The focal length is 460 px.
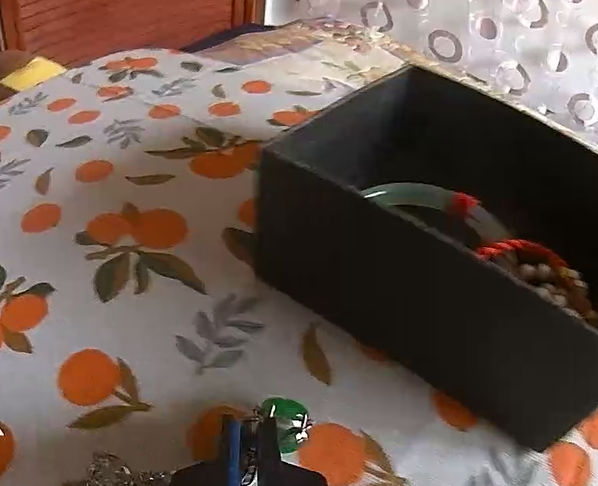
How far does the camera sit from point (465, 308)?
119 mm

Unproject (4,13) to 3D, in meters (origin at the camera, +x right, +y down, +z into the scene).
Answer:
(-0.490, -0.432, 0.609)

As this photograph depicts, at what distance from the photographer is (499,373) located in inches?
4.82

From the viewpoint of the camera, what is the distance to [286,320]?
159mm

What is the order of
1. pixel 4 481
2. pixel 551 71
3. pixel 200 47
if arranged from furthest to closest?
pixel 551 71, pixel 200 47, pixel 4 481

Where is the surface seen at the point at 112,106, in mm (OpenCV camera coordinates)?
(-118, -93, 275)

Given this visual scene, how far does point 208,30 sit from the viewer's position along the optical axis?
112.7 centimetres

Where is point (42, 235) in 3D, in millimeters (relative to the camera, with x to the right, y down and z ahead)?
(-111, -7, 179)

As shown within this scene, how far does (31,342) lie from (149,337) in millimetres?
44

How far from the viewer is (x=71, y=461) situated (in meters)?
0.11

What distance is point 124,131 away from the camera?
0.819 feet

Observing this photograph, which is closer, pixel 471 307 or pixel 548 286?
pixel 471 307

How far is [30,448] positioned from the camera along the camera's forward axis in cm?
11.0

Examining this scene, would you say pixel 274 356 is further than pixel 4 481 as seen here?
Yes

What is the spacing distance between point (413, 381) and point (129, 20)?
1.00 m

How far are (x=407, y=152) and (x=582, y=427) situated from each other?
15.4cm

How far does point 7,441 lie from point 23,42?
32.49 inches

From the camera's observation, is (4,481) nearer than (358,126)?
Yes

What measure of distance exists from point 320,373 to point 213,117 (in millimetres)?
179

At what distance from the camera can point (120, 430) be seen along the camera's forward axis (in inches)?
4.73

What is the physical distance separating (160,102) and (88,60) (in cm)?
71.7

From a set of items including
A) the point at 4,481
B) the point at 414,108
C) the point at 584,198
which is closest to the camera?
the point at 4,481

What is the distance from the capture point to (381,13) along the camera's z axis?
1.88m
